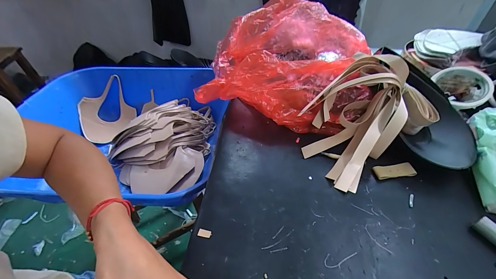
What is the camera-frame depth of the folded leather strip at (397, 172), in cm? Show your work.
Edge pixels: (374, 173), (414, 168)
Real size parallel to the image plane ≈ 6.1 cm
Apparent size = √((414 − 374)² + (173 − 168)²) = 40 px
Focal length ≈ 230 px
Distance from the camera = focal length × real size / apparent size = 230 × 6.1 / 40 = 35.1 cm
